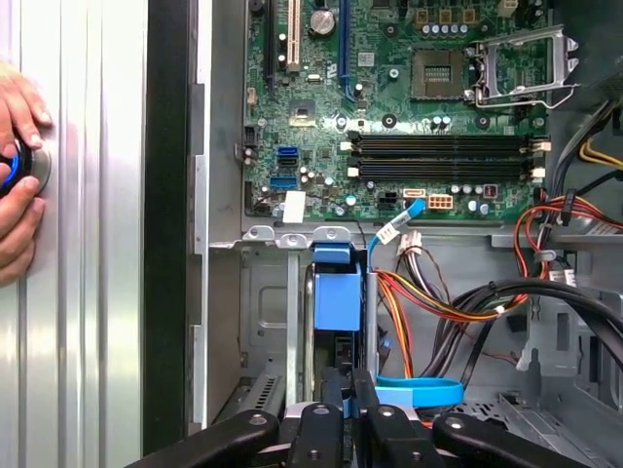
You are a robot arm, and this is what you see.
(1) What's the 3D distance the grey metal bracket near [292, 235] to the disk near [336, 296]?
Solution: My estimate is 35 millimetres.
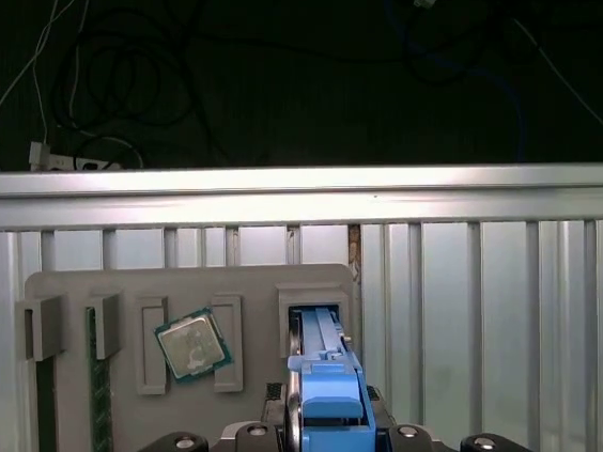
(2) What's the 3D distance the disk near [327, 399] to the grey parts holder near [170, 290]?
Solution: My estimate is 171 millimetres.
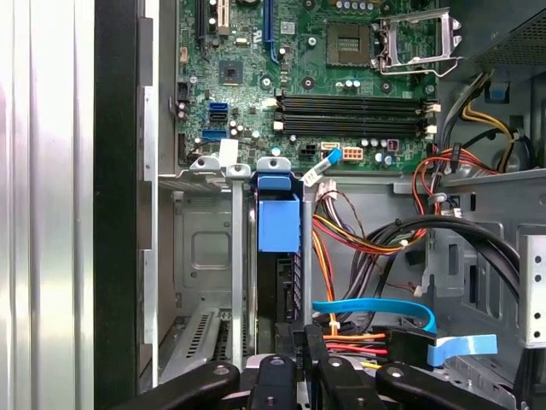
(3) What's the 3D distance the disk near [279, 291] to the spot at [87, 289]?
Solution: My estimate is 232 millimetres.
